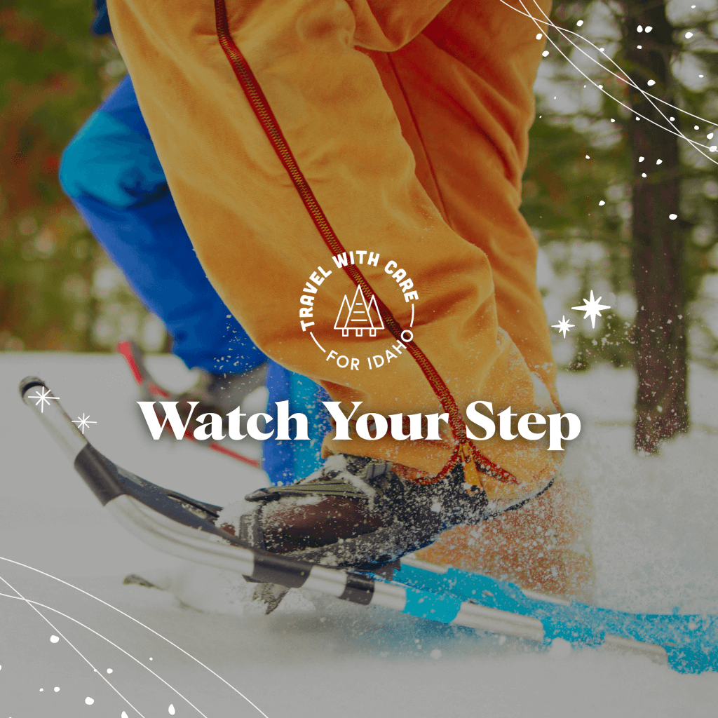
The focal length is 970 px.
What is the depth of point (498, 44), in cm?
97.3
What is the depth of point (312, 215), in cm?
78.8
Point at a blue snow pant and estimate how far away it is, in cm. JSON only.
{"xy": [174, 266], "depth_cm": 115.7}
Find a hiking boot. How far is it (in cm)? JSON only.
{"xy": [363, 511], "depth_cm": 87.4}
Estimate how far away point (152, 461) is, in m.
1.403
